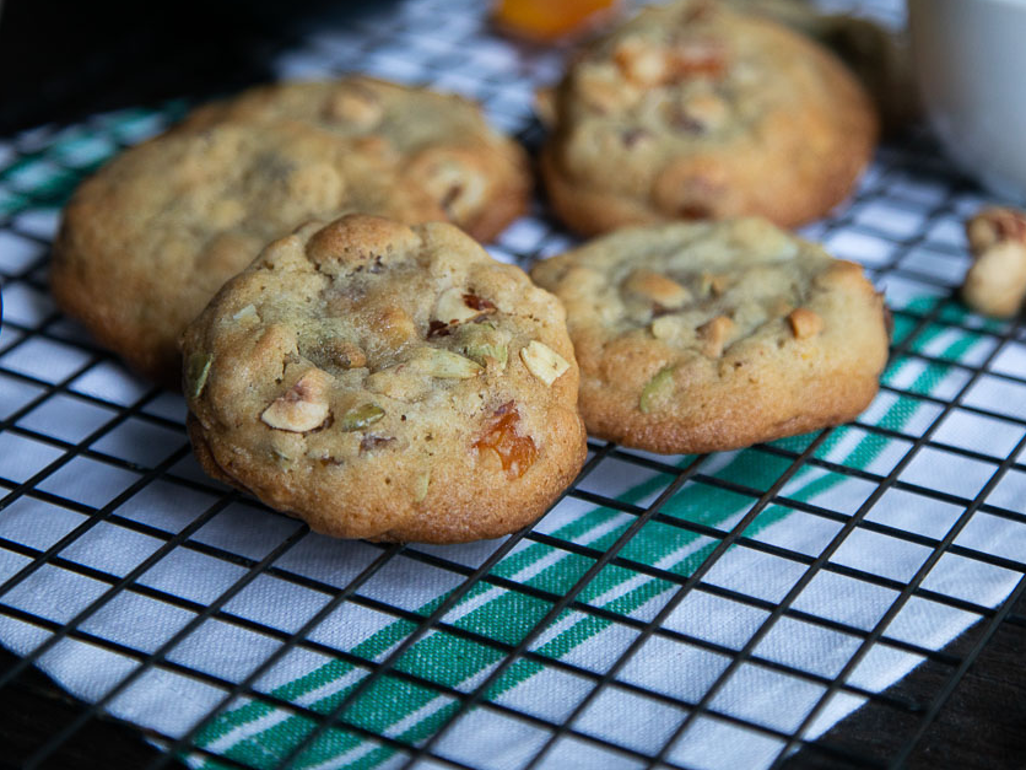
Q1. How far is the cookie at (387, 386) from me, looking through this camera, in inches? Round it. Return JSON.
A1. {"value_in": 16}

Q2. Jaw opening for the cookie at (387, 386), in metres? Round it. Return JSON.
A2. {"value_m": 0.08}

